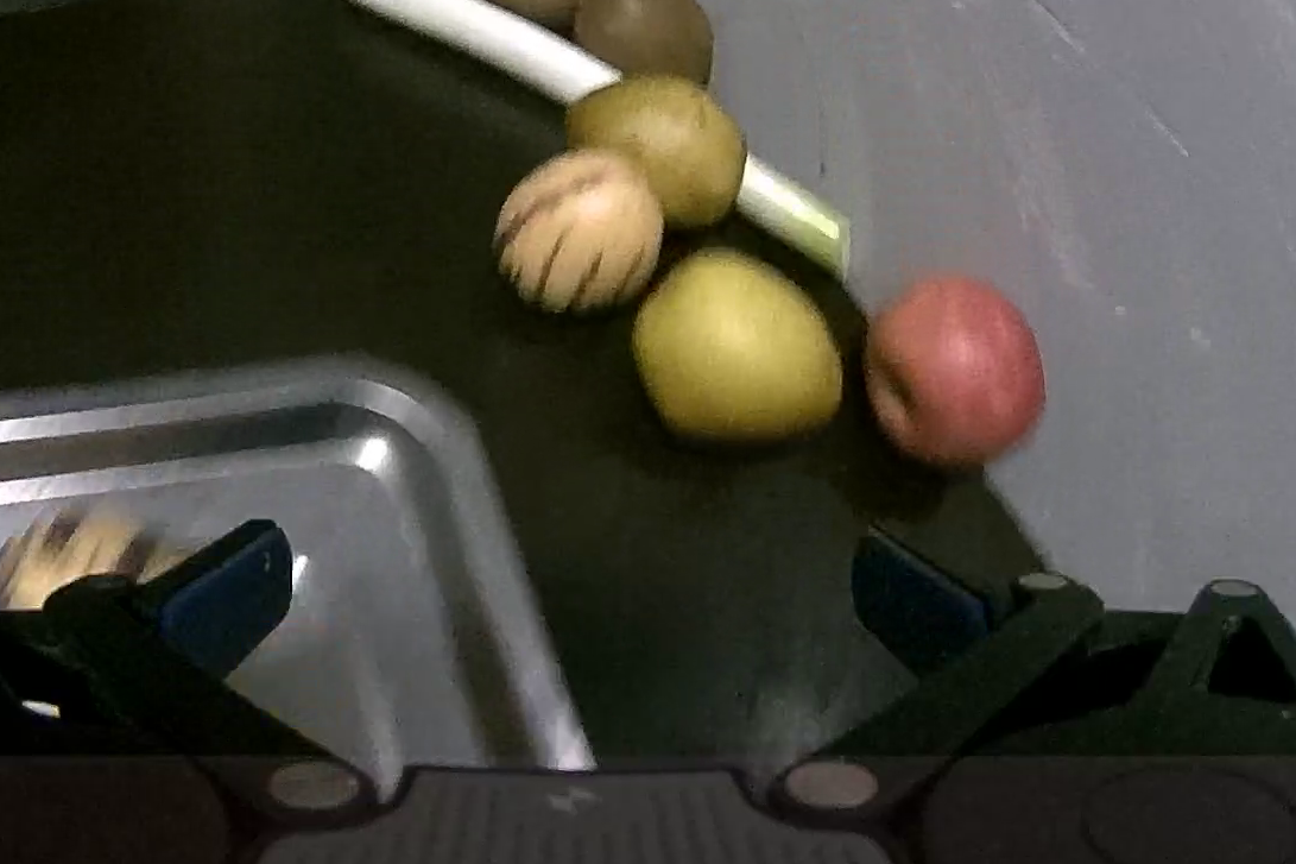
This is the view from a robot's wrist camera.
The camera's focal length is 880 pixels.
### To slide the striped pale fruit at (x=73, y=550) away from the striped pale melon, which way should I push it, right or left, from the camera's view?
left

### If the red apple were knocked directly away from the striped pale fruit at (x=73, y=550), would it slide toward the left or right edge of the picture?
right

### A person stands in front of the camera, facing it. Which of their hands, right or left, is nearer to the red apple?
left

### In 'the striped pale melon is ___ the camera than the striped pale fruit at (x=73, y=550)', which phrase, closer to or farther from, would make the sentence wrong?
closer to

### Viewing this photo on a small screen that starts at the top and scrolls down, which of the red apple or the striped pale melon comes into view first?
the striped pale melon

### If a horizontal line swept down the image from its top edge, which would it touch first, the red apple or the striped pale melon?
the striped pale melon

